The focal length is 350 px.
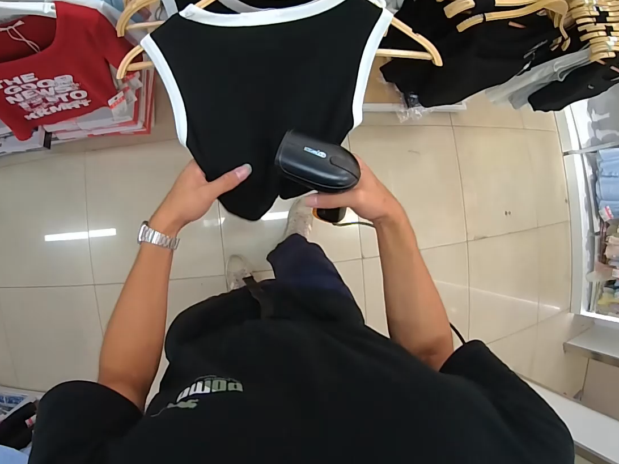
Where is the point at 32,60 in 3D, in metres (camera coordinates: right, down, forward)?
(-0.492, -0.308, 0.419)

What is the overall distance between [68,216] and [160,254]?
109.6cm

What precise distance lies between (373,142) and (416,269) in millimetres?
1157

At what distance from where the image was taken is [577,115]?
1563mm

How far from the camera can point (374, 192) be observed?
42.5 cm

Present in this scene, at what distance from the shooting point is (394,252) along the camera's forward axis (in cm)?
45.9

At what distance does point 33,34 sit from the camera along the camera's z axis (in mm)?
361

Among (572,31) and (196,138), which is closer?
(196,138)

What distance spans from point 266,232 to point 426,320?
3.075ft

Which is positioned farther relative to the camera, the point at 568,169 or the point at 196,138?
the point at 568,169

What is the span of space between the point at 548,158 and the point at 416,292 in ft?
6.043

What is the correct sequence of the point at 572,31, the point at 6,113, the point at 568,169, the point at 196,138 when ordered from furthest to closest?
the point at 568,169 → the point at 572,31 → the point at 6,113 → the point at 196,138

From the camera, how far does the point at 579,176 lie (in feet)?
5.218

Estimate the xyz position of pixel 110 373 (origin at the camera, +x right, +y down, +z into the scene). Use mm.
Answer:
(-240, 180, 354)

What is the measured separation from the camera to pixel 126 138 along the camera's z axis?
1.150 metres

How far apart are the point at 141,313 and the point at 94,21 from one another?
44.1cm

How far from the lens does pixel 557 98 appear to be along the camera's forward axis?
84.9 cm

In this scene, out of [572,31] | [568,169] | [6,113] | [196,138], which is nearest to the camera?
[196,138]

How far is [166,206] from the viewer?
0.422 metres

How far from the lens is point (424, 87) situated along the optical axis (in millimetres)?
786

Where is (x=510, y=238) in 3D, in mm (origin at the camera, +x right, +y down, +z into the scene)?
(1031, 47, 1568)

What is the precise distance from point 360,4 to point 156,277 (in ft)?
1.381
